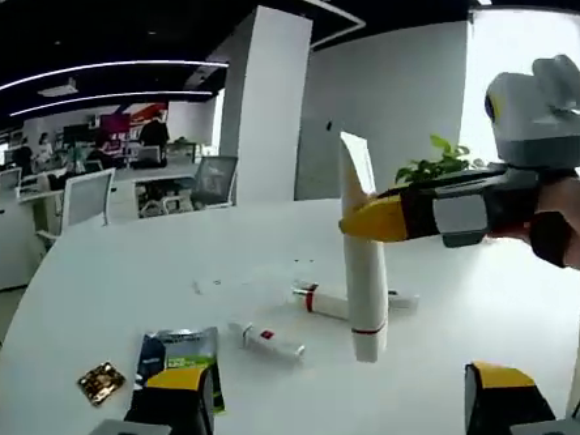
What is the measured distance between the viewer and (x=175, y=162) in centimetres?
329.8

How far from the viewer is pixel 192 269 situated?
57.4 cm

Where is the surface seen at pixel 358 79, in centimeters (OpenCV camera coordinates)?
(78.1, -175.8, 308.5)

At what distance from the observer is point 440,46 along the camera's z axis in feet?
6.956

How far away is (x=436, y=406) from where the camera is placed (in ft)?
0.751

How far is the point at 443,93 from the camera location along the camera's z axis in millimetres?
2199

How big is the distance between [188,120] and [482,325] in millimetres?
5811

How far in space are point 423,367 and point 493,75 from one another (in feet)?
8.705

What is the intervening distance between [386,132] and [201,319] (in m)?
2.911

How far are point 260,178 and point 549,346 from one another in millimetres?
2923

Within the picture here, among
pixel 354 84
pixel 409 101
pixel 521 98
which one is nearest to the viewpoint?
pixel 521 98

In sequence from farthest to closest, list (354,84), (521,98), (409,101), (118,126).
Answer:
(118,126)
(354,84)
(409,101)
(521,98)

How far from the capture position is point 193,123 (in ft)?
17.195

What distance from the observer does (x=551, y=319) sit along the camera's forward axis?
13.50 inches

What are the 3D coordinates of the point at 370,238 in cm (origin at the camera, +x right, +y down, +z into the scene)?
(5.1, 1.3, 17.0)

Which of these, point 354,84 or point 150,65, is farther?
point 150,65

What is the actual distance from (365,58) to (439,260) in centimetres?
318.3

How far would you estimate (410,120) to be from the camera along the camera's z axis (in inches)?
100.50

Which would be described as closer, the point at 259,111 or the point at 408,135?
the point at 408,135

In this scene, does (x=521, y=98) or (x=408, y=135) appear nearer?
(x=521, y=98)

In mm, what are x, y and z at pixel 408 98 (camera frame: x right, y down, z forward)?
(1187, -1295, 2541)

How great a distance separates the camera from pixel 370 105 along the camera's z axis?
2.963m

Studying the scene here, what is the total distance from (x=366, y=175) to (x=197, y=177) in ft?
7.406
